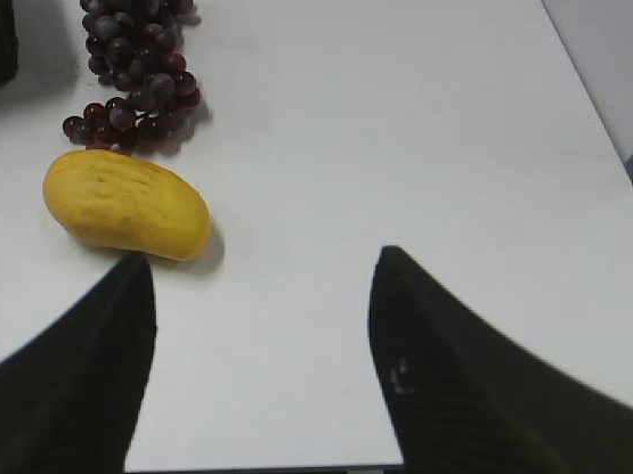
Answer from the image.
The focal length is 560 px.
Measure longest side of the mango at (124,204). 10.8 centimeters
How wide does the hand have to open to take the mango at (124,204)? 5.9 centimeters
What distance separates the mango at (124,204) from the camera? 33.4 centimeters
